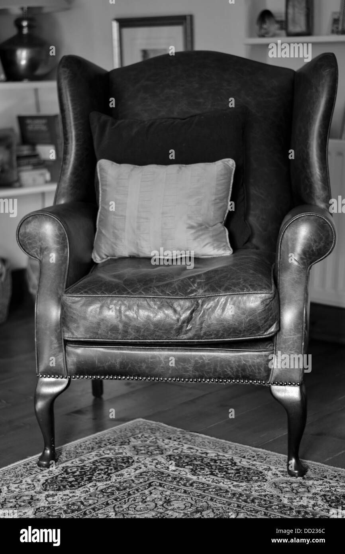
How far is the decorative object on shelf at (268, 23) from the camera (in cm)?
311.7
